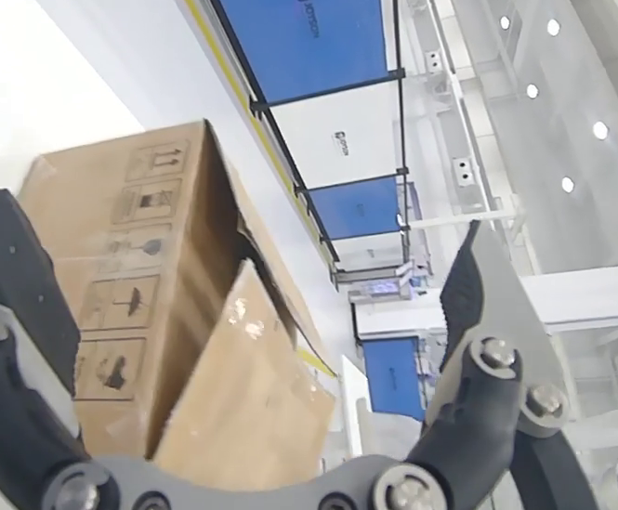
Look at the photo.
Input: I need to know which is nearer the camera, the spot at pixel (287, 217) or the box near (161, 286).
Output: box near (161, 286)
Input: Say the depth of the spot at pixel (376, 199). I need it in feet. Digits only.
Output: 16.1
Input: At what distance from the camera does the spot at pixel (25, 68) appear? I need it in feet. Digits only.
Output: 1.1
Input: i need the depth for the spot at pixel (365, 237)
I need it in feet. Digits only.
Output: 19.5
